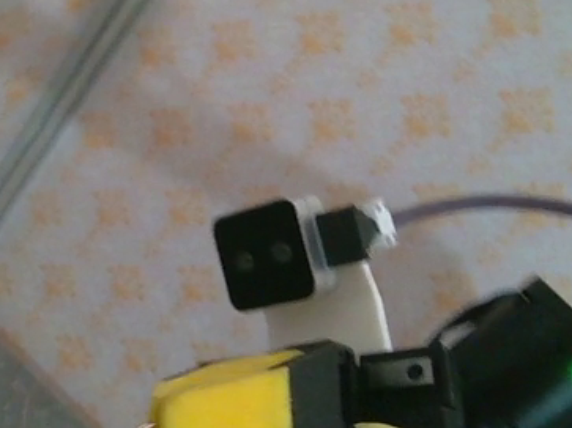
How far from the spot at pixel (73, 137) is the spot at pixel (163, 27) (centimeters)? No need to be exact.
Straight line: 17 cm.
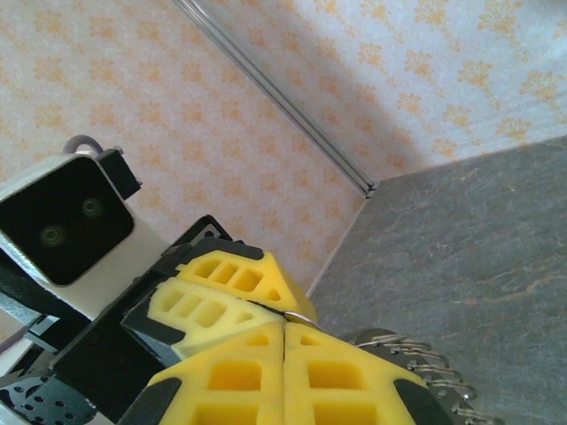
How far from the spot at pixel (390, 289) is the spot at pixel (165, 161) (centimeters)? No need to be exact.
Straight line: 54 cm.
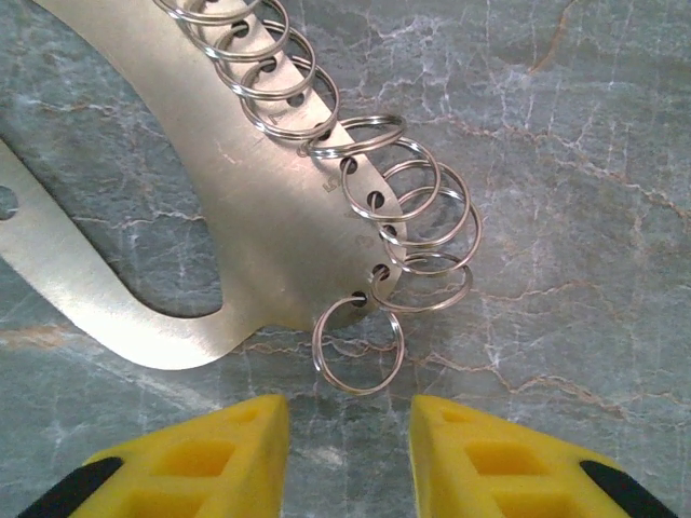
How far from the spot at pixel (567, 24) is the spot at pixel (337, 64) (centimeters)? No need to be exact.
Straight line: 6 cm.
